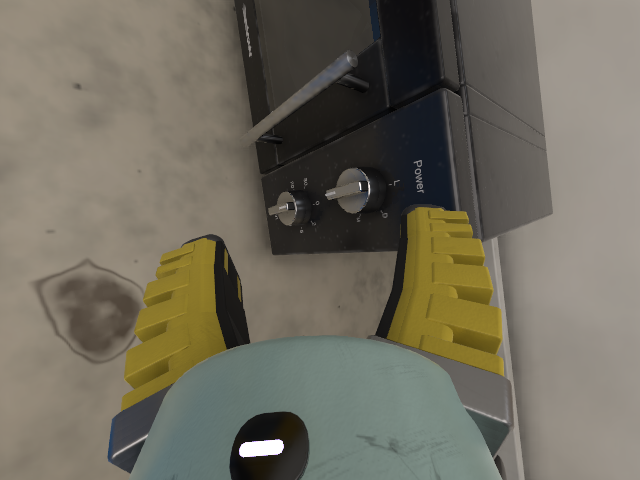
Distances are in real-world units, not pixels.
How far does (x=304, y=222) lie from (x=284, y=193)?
0.126 ft

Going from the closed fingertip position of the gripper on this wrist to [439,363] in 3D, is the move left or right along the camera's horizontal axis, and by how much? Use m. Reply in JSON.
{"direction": "right", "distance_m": 0.026}

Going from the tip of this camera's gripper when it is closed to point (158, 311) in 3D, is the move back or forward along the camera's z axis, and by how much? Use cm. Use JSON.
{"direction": "back", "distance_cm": 3.8}

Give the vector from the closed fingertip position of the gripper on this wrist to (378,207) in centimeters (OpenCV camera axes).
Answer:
(5.2, -3.6, 10.5)

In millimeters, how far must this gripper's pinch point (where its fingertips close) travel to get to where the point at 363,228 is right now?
132

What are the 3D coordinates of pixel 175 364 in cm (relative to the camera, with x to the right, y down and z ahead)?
(-3.5, 3.1, 6.5)

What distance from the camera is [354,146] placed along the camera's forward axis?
23.7 centimetres

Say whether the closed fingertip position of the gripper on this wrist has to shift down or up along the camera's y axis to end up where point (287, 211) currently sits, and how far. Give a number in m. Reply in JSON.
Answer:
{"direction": "up", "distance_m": 0.038}

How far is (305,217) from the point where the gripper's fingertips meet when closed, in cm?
17.5

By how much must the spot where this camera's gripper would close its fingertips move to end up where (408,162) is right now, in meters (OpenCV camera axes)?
(0.070, -0.067, 0.082)

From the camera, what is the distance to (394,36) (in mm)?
196

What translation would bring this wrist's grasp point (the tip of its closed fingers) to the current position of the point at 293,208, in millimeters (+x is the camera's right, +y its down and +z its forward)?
(-25, -41, 157)

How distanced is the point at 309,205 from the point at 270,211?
44 mm

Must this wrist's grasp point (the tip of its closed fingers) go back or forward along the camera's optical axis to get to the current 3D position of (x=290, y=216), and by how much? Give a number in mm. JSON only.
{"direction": "forward", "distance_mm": 168}

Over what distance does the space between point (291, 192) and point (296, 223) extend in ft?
0.111

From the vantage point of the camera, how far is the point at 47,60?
0.245m

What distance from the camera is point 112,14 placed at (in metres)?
0.279

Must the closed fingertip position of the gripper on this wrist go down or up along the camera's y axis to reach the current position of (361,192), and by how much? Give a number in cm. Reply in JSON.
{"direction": "up", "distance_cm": 4.5}

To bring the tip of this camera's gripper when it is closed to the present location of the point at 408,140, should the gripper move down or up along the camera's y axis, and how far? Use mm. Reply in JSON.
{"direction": "up", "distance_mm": 83}

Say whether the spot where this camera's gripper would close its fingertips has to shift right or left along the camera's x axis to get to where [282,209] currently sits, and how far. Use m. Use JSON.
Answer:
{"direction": "left", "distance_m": 0.037}
